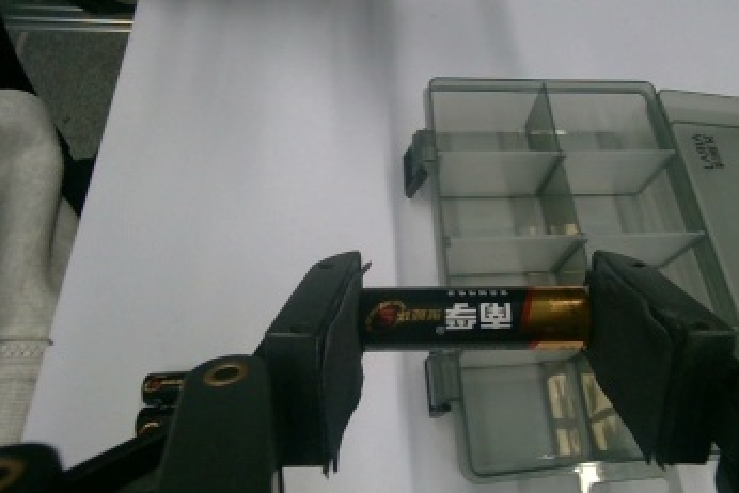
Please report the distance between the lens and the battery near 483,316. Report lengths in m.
approx. 0.085 m
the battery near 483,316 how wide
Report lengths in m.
approx. 0.011 m
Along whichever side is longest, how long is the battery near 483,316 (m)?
approx. 0.043 m
